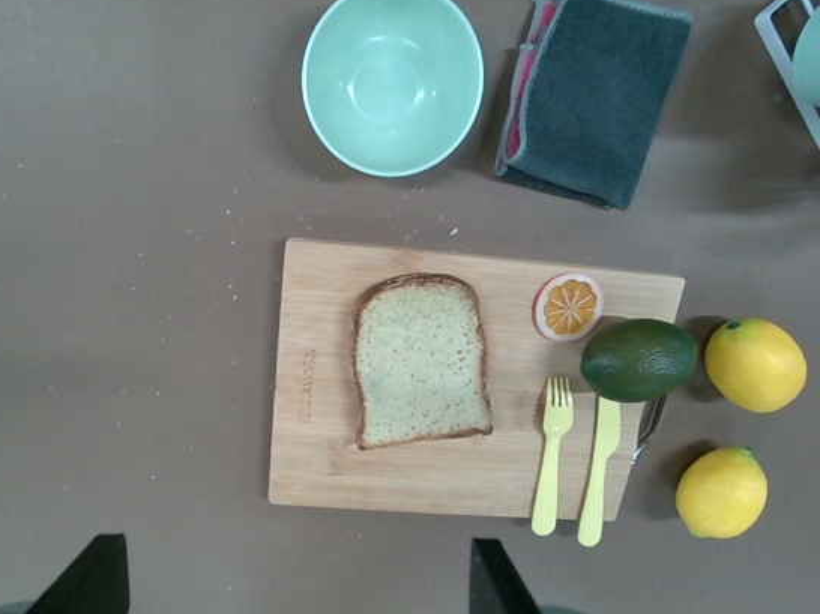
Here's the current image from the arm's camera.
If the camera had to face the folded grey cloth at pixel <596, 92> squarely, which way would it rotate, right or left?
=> right
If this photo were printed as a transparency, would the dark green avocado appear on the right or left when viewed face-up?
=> right
